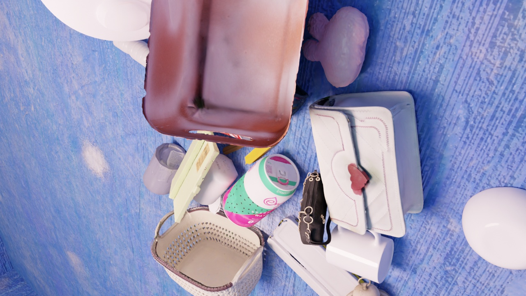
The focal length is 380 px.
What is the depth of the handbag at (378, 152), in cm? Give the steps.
Edge pixels: (362, 92), (362, 234)
Real size ≈ 20.8 cm
Size in the image = 234 - 92 = 142 px
Distance = focal length * real size / size in the image = 380 * 20.8 / 142 = 55.7 cm
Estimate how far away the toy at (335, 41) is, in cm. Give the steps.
Edge pixels: (341, 7), (341, 87)
Real size ≈ 11.3 cm
Size in the image = 87 - 7 = 80 px
Distance = focal length * real size / size in the image = 380 * 11.3 / 80 = 53.7 cm
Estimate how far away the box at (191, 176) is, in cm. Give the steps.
Edge pixels: (216, 143), (174, 222)
Real size ≈ 17.9 cm
Size in the image = sqrt((216 - 174)^2 + (222 - 143)^2) = 89 px
Distance = focal length * real size / size in the image = 380 * 17.9 / 89 = 76.4 cm
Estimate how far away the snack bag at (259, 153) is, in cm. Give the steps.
Edge pixels: (249, 164), (272, 146)
Real size ≈ 5.7 cm
Size in the image = sqrt((272 - 249)^2 + (164 - 146)^2) = 29 px
Distance = focal length * real size / size in the image = 380 * 5.7 / 29 = 74.7 cm
